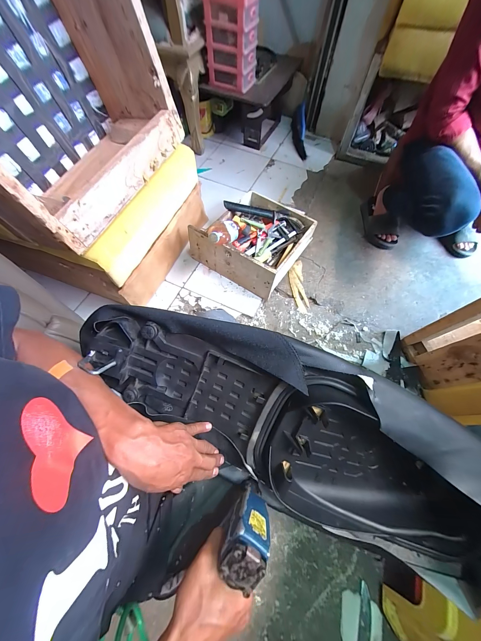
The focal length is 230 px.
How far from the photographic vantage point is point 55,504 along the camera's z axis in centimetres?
20.1

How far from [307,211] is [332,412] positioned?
97.7 cm

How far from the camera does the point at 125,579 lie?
1.085 ft

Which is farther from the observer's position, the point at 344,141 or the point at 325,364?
the point at 344,141

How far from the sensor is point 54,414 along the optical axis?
0.774 feet

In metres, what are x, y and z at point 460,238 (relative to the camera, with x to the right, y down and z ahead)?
(0.903, -0.334, 0.937)

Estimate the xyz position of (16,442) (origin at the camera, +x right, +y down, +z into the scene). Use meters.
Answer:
(-0.183, 0.099, 0.187)

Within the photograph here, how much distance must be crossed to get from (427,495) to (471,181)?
761 mm

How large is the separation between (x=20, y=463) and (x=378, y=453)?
45.4 cm

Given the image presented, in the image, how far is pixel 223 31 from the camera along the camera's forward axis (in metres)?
0.84

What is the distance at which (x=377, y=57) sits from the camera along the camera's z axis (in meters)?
0.99

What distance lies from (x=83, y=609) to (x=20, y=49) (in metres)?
0.94

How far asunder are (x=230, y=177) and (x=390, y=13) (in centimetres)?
87.2

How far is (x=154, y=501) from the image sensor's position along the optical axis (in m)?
0.41

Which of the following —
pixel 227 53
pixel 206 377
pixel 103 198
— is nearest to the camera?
pixel 206 377

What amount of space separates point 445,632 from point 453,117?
4.023 feet

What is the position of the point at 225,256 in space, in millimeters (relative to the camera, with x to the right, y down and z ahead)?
(-51, -223, 799)

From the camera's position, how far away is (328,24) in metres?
1.13

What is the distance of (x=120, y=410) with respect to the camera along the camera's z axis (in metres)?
0.30

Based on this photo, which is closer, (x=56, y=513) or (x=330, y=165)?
(x=56, y=513)

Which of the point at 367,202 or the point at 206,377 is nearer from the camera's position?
the point at 206,377

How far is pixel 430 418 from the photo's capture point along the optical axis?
1.005 ft

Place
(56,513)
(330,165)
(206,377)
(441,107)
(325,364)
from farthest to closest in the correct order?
1. (330,165)
2. (441,107)
3. (206,377)
4. (325,364)
5. (56,513)
